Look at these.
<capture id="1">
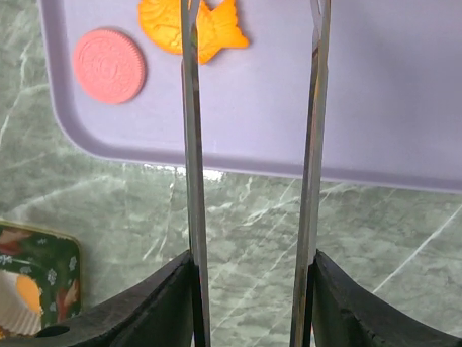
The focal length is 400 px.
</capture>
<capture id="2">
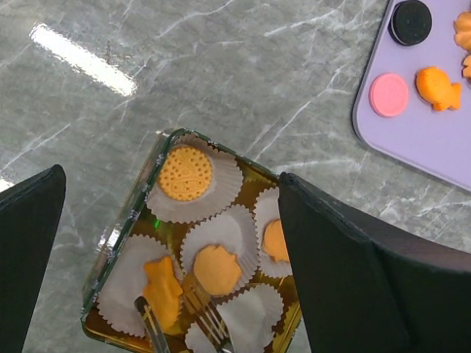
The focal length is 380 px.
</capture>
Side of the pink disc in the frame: right.
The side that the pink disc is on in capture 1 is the left.
